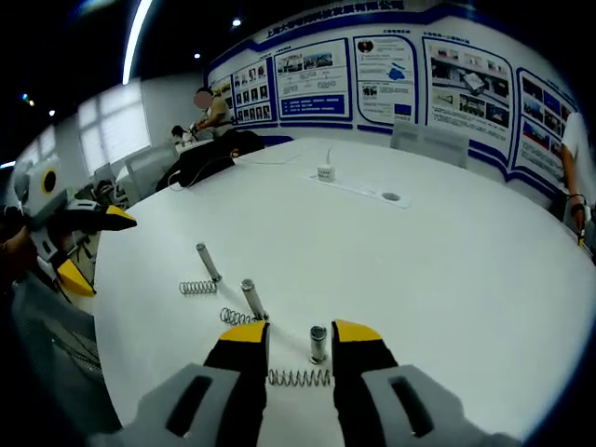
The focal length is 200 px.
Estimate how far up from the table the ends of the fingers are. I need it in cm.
6.1 cm
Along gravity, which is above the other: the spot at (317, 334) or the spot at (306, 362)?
the spot at (317, 334)
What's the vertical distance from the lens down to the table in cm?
18.3 cm
